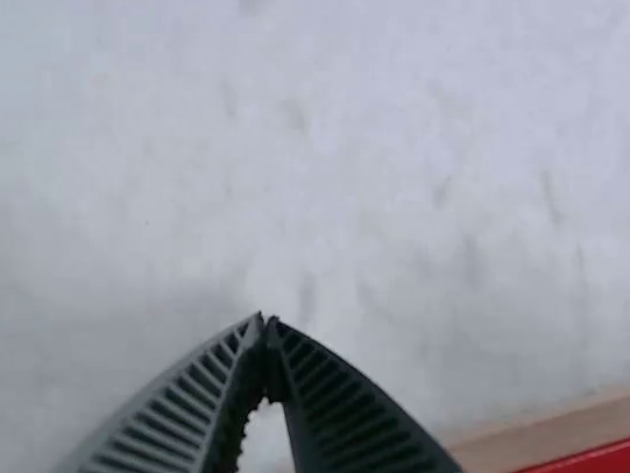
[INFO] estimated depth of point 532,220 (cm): 15
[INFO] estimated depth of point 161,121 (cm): 13
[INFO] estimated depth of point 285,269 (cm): 13
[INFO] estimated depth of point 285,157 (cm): 14
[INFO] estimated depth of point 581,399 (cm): 14
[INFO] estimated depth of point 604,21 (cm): 16
